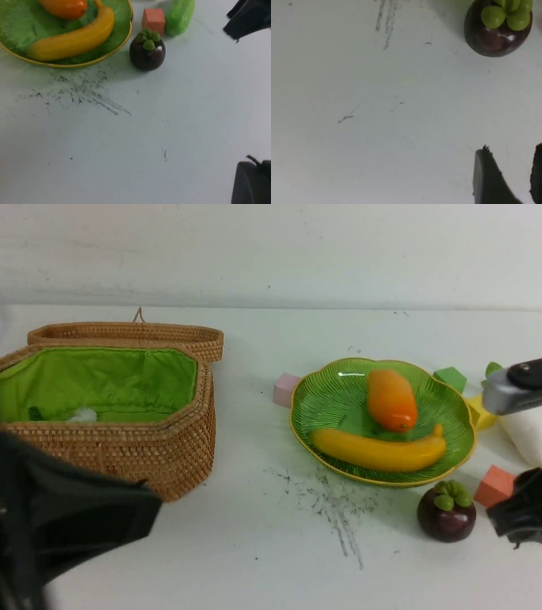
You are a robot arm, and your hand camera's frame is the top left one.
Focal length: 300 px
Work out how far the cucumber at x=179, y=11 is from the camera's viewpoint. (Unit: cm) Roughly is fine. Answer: 54 cm
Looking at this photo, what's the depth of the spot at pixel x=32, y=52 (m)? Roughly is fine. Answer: 0.46 m
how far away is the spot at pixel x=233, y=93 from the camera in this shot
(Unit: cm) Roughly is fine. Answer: 51 cm
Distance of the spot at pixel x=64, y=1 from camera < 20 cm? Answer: nope
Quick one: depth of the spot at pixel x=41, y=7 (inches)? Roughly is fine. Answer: 21 in
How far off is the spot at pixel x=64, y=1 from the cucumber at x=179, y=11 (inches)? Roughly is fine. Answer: 8 in
